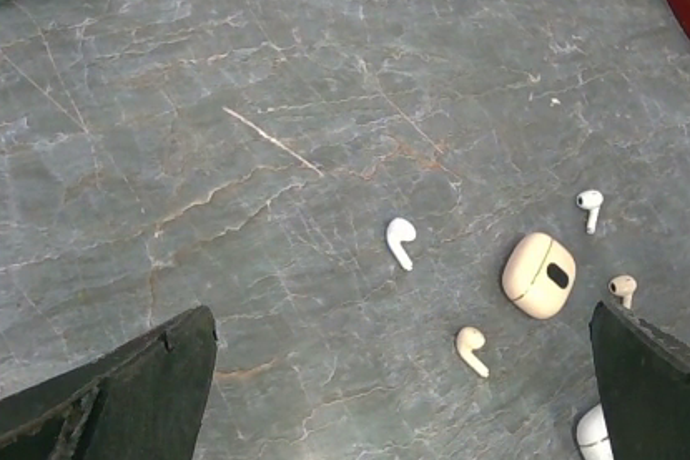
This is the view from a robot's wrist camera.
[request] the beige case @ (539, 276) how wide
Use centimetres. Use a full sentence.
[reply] From the image, the width of the beige case @ (539, 276) is estimated at 4.4 centimetres.
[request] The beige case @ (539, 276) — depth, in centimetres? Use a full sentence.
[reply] From the lens, the beige case @ (539, 276) is about 40.9 centimetres away.
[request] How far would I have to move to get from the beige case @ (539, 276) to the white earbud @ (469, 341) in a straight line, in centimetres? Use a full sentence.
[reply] The straight-line distance between the beige case @ (539, 276) and the white earbud @ (469, 341) is 6.3 centimetres.
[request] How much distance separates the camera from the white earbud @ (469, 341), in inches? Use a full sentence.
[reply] The white earbud @ (469, 341) is at a depth of 15.2 inches.
